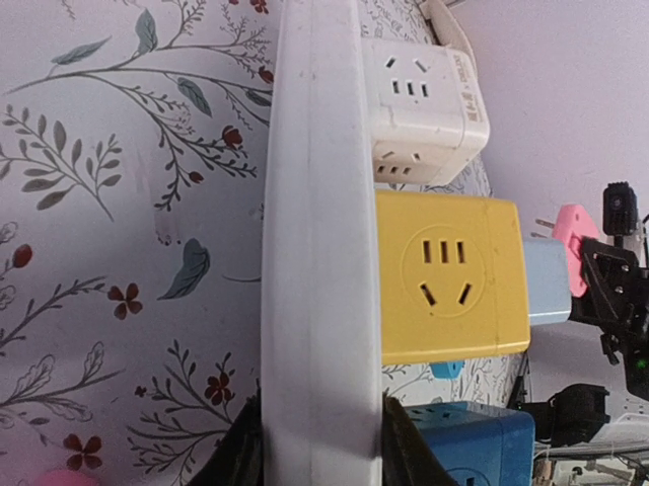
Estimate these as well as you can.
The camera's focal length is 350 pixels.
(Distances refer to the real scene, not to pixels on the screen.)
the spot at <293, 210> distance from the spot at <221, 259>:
6.0 cm
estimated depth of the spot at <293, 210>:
9.0 cm
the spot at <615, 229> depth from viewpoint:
25.7 cm
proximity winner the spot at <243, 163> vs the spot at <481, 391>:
the spot at <243, 163>
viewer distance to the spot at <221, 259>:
13.7 cm
